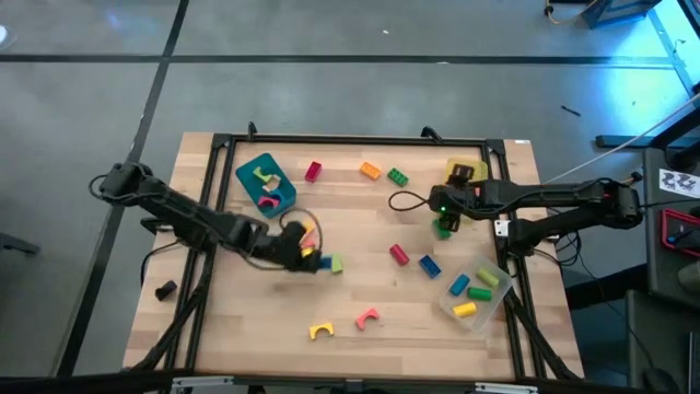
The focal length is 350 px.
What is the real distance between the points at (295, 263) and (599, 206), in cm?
65.2
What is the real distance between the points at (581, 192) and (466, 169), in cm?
27.2
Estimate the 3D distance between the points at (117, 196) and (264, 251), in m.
0.31
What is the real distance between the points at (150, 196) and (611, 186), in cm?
93.1
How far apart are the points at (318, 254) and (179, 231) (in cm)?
37.7
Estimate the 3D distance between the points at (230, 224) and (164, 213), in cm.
20.6
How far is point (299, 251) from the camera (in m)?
0.85
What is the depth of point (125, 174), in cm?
69.9
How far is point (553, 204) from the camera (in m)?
0.72
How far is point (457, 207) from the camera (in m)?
0.80
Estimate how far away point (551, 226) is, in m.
0.84
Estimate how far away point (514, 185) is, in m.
0.74
